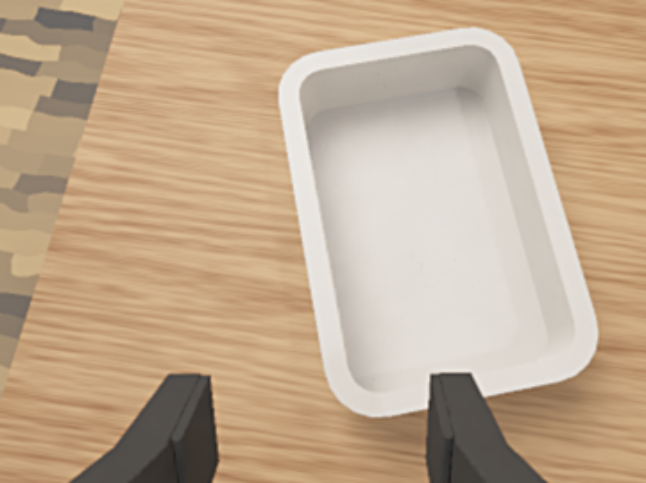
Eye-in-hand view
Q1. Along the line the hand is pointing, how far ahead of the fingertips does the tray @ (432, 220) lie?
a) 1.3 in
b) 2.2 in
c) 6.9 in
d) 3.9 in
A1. d)

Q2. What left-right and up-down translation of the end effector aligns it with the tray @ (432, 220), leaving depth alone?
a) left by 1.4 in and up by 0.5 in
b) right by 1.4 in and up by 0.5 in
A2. b)

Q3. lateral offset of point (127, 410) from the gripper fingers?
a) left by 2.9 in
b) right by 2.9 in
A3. a)

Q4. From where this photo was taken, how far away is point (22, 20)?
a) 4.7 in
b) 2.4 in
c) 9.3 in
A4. c)

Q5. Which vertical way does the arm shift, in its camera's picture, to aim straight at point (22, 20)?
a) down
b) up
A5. b)

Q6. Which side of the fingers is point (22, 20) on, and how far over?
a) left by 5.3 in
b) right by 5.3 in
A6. a)

